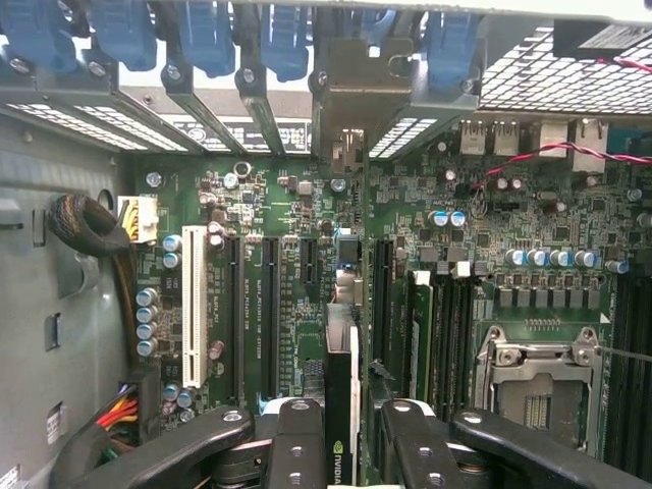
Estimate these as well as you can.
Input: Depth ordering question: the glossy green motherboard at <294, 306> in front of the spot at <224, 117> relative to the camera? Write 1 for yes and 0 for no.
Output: 0
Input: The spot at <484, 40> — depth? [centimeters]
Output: 11.0 cm or so.
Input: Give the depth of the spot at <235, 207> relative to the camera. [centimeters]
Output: About 22.0 cm.
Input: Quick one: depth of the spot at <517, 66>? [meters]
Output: Close to 0.135 m.
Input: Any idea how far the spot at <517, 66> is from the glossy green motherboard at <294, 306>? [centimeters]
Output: It comes to 15.4 cm.
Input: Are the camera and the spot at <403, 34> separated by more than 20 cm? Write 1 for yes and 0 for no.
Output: 0
